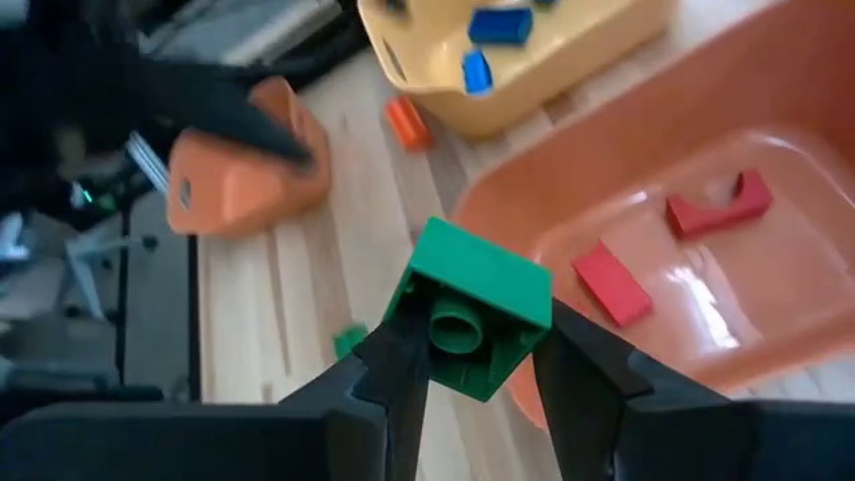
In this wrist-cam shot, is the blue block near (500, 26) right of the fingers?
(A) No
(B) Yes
(B)
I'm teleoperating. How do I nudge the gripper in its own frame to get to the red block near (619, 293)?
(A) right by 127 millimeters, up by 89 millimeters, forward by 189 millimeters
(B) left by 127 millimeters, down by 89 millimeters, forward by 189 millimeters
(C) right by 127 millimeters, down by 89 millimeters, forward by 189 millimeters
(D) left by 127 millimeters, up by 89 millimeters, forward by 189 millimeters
(C)
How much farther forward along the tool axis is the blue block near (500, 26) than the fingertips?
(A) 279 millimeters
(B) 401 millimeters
(B)
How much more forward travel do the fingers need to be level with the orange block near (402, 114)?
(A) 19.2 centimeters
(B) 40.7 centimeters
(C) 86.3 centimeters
(B)
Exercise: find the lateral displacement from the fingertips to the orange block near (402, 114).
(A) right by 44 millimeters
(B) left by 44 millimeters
(B)
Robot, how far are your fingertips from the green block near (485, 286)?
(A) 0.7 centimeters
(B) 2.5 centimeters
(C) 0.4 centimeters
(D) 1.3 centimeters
(B)
